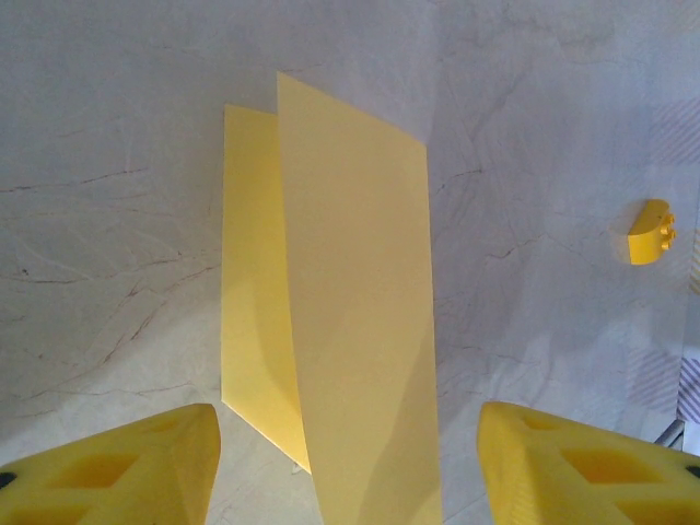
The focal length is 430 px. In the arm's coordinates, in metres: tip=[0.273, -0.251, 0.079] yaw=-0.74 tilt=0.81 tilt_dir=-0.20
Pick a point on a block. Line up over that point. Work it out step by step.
Block: pixel (652, 232)
Going straight down, the gripper lands at: (221, 365)
Offset right in the picture ≈ 0.381 m
Offset up in the picture ≈ 0.041 m
Picture right, in the arm's axes = (cos(yaw), sin(yaw)) = (cos(-0.74), sin(-0.74)) = (0.738, -0.674)
Picture up, in the arm's axes = (-sin(yaw), cos(yaw)) = (0.674, 0.738)
Move = offset right · picture right + offset up · picture up = 0.381 · (0.738, -0.674) + 0.041 · (0.674, 0.738) = (0.309, -0.227) m
Goal = tip + move = (0.273, -0.251) + (0.309, -0.227) = (0.582, -0.478) m
Distance to move = √(0.309² + (-0.227)²) = 0.383 m
Lined up before moving (within 0.02 m)? 0.383 ≥ 0.02, so no
